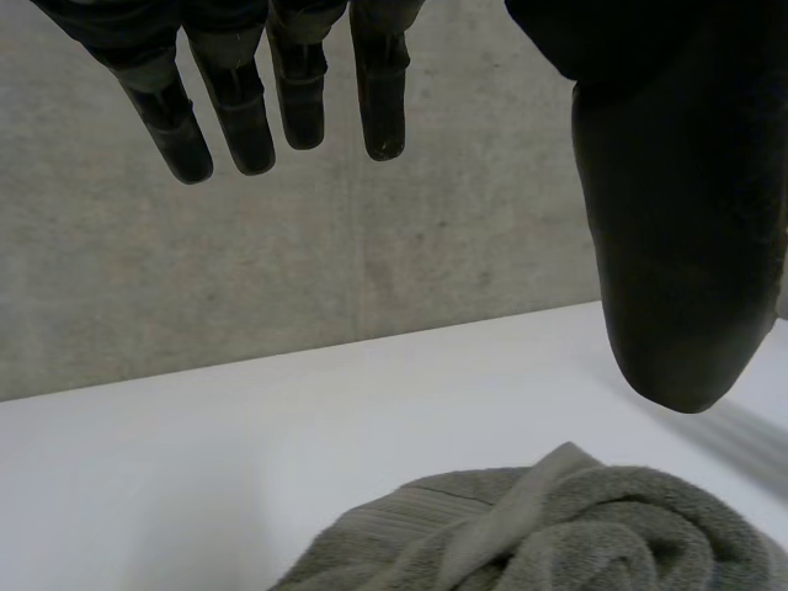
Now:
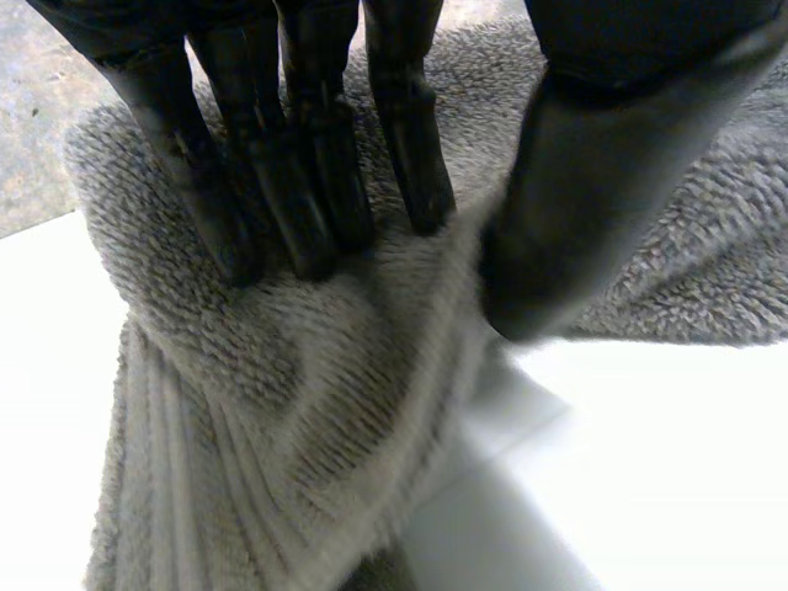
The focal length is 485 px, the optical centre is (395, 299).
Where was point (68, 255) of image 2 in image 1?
[207, 423]
